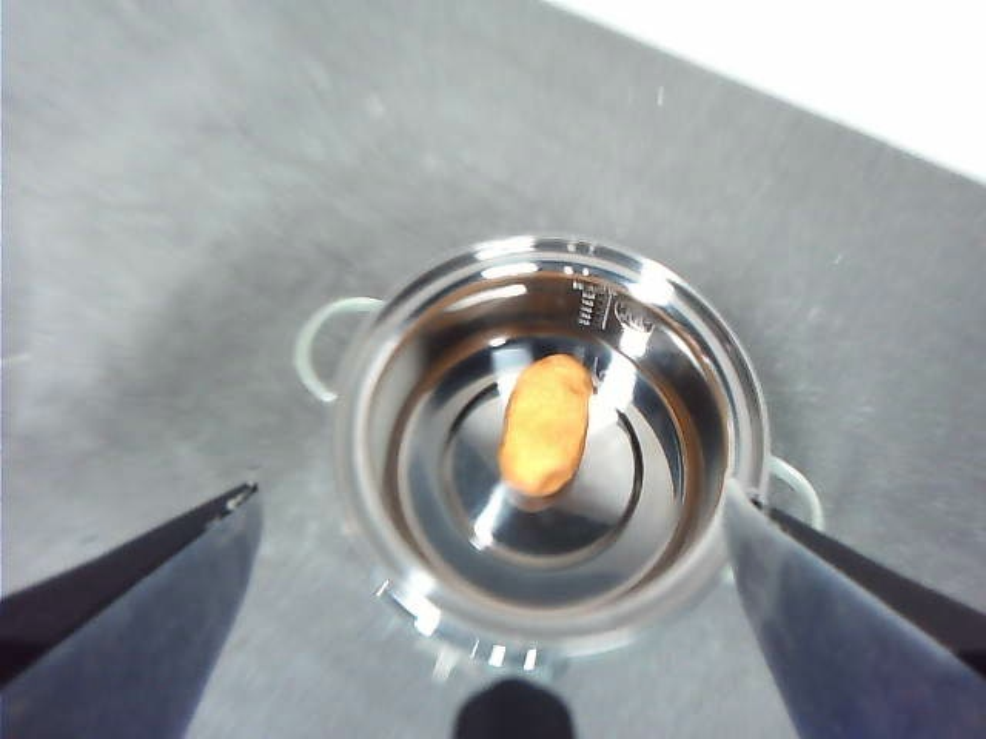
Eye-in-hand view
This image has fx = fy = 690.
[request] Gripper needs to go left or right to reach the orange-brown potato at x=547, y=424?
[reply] Going by the photo, right.
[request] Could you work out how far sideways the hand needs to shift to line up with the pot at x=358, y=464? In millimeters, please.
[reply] Estimate: 80 mm left.
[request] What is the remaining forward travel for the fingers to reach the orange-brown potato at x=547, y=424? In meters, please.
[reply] 0.254 m more.
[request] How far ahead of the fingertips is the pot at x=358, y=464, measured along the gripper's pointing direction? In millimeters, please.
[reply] Around 222 mm to go.
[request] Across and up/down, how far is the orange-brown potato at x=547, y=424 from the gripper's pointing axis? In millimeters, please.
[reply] Shift 26 mm right and 107 mm down.
